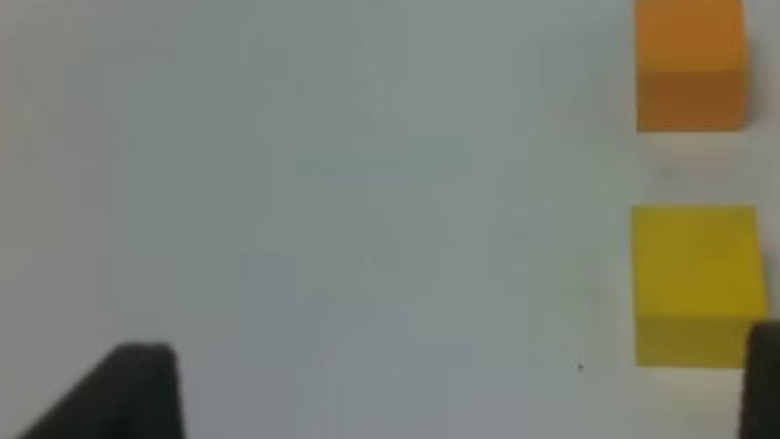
- width across the yellow cube: 4 cm
- distance from camera to the yellow cube: 35 cm
